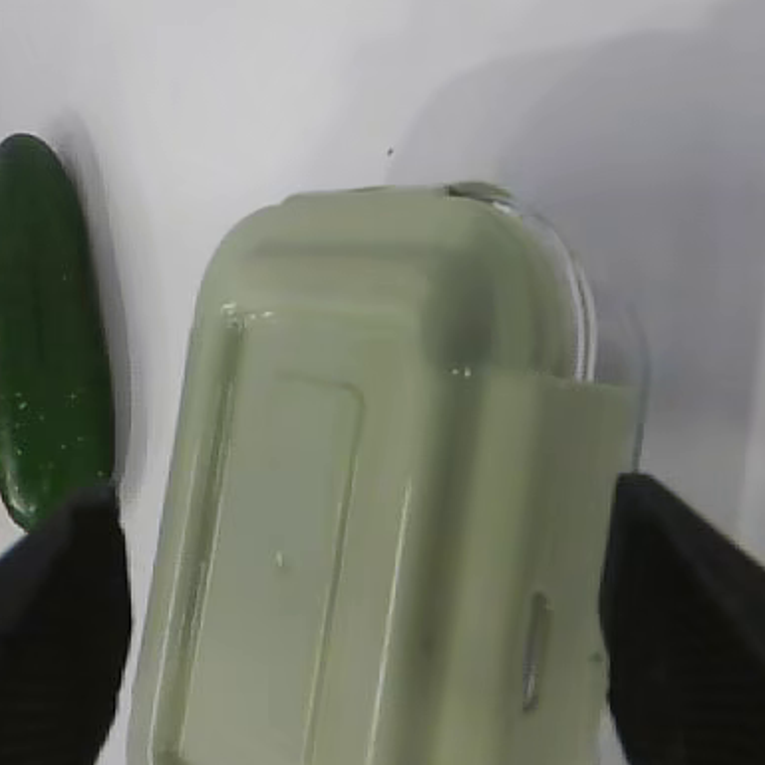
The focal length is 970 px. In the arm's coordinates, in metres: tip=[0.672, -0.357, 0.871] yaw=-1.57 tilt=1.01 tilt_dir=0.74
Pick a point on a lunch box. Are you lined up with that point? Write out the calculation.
Lunch box: pixel (384, 535)
Going straight down, the gripper lands at: (554, 550)
Error right in the image: about -0.024 m
Error up in the image: about 0.003 m
Image right, in the arm's axes = (cos(yaw), sin(yaw)) = (cos(-1.57), sin(-1.57)) = (0.001, -1.000)
Image up, in the arm's axes = (-sin(yaw), cos(yaw)) = (1.000, 0.001)
Move = error right * image right + error up * image up = -0.024 * (0.001, -1.000) + 0.003 * (1.000, 0.001) = (0.003, 0.024) m
New position = tip + move = (0.672, -0.357) + (0.003, 0.024) = (0.675, -0.333) m
Length of the move = sqrt(0.003^2 + 0.024^2) = 0.024 m
Lined up (within 0.02 m)? 0.024 >= 0.02, so no
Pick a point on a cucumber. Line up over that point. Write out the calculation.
Cucumber: pixel (42, 356)
Going straight down, the gripper lands at: (554, 550)
Error right in the image: about -0.232 m
Error up in the image: about 0.075 m
Image right, in the arm's axes = (cos(yaw), sin(yaw)) = (cos(-1.57), sin(-1.57)) = (0.001, -1.000)
Image up, in the arm's axes = (-sin(yaw), cos(yaw)) = (1.000, 0.001)
Move = error right * image right + error up * image up = -0.232 * (0.001, -1.000) + 0.075 * (1.000, 0.001) = (0.075, 0.232) m
New position = tip + move = (0.672, -0.357) + (0.075, 0.232) = (0.747, -0.125) m
Length of the move = sqrt(0.075^2 + 0.232^2) = 0.244 m
Lined up to begin with (within 0.02 m)? 0.244 >= 0.02, so no
